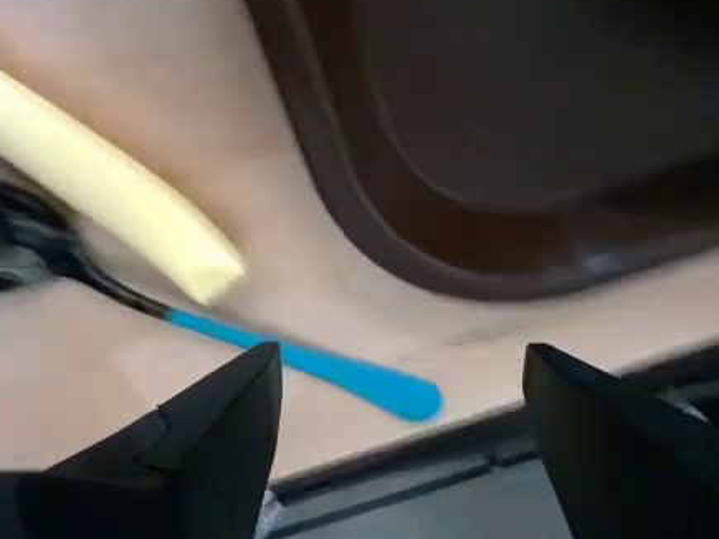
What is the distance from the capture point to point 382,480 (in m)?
0.241

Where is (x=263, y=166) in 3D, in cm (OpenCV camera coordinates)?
(-2.6, -2.7, 14.3)

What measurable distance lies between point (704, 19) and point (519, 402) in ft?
0.497

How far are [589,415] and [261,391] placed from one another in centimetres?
5.3

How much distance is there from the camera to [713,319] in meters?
0.211

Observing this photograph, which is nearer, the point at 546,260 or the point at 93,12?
the point at 93,12

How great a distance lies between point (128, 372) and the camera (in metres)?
0.181

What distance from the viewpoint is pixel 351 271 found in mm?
169

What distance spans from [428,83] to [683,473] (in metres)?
0.103

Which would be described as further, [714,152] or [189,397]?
[714,152]

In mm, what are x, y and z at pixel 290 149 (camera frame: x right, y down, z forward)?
(-18, -31, 141)

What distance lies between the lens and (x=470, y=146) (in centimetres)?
14.6

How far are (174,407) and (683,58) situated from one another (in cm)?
14.9

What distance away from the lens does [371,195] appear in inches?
5.28

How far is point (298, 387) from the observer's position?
0.199 metres

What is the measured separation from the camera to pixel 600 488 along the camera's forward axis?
0.079 metres

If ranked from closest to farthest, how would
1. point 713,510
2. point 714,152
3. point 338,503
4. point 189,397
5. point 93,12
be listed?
point 713,510 → point 189,397 → point 93,12 → point 714,152 → point 338,503
